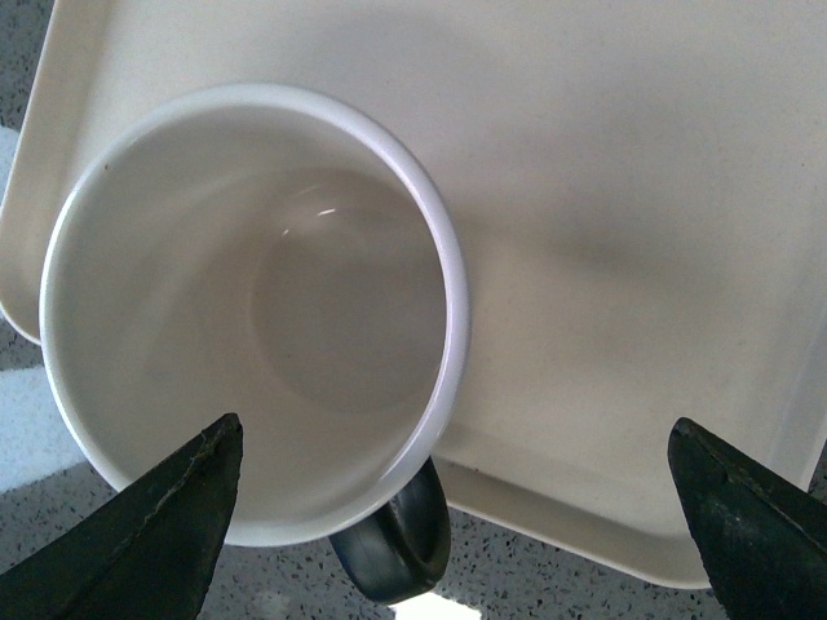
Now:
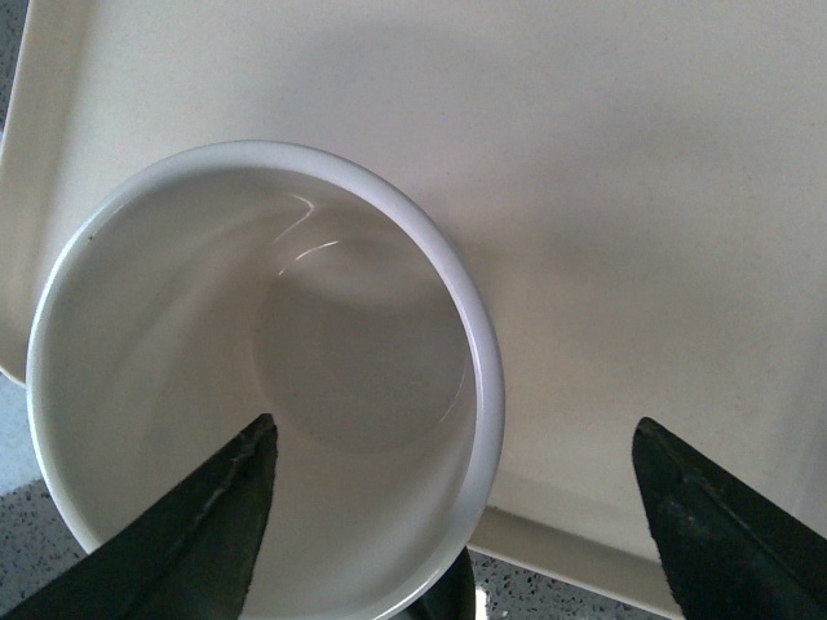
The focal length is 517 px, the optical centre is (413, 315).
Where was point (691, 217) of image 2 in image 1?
[669, 195]
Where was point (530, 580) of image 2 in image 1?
[508, 544]
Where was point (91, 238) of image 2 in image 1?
[106, 167]
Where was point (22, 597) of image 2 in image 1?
[16, 550]
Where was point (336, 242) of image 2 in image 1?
[337, 209]
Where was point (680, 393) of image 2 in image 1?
[655, 362]
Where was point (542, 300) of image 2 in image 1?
[526, 270]
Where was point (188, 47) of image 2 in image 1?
[202, 27]
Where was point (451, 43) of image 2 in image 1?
[448, 29]
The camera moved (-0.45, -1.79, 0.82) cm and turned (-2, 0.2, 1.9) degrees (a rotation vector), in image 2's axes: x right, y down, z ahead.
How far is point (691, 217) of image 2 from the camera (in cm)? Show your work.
Match in image 1: (669, 195)
Lens distortion: small
Corrected for the turn = (669, 195) rotated by (2, -0.2, -1.9) degrees = (665, 168)
Shift in y = 168 − 217 = -49 px
Pixels from centre = 168 − 315 = -147 px
Depth = (focal length × move down − pixels from centre × move ahead) ÷ shift = (517 × (-1.79) − (-147) × 0.82) ÷ (-49) = (-925.43 − (-120.54)) ÷ (-49) = -804.89 ÷ (-49) = 16.4 cm
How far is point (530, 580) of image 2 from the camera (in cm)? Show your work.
Match in image 1: (508, 544)
Lens distortion: small
Corrected for the turn = (508, 544) rotated by (2, -0.2, -1.9) degrees = (512, 519)
Shift in y = 519 − 580 = -61 px
Pixels from centre = 519 − 315 = 204 px
Depth = (focal length × move down − pixels from centre × move ahead) ÷ shift = (517 × (-1.79) − 204 × 0.82) ÷ (-61) = (-925.43 − 167.28) ÷ (-61) = -1092.71 ÷ (-61) = 17.9 cm
